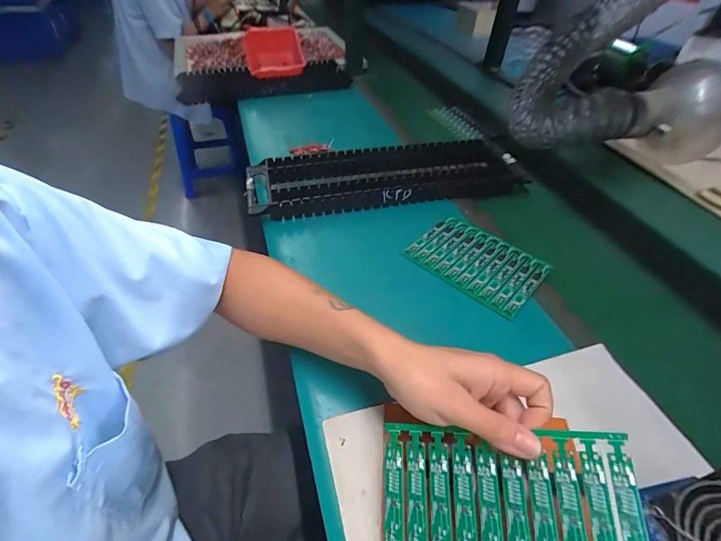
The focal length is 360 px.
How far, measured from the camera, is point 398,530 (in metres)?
0.262

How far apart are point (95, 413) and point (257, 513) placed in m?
0.257

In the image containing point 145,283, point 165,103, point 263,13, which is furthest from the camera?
point 165,103

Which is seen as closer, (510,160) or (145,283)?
(145,283)

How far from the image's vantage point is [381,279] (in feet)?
1.693

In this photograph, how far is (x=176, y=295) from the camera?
1.074ft

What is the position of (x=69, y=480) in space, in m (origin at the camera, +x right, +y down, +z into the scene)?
(-0.190, 0.137, 0.237)

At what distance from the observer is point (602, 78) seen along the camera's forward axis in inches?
37.92

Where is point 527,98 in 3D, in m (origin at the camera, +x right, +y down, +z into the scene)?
(0.329, -0.337, 0.715)

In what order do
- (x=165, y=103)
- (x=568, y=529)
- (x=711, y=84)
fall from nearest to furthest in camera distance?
(x=568, y=529)
(x=711, y=84)
(x=165, y=103)

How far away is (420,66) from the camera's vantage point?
1.070 metres

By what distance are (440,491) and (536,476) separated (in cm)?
6.8

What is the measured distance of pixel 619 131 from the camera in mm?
621

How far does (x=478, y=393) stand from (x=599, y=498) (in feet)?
0.310

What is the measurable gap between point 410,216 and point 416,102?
47.7 cm

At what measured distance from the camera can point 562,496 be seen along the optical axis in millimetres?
242

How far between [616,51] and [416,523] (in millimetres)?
1138

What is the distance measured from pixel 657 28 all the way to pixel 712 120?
2.075 metres

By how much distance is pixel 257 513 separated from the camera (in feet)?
1.462

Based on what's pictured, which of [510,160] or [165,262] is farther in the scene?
[510,160]

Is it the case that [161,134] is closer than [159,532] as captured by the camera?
No

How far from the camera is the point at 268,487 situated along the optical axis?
1.511ft

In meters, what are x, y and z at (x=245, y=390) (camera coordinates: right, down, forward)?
(-0.315, 0.330, 0.997)
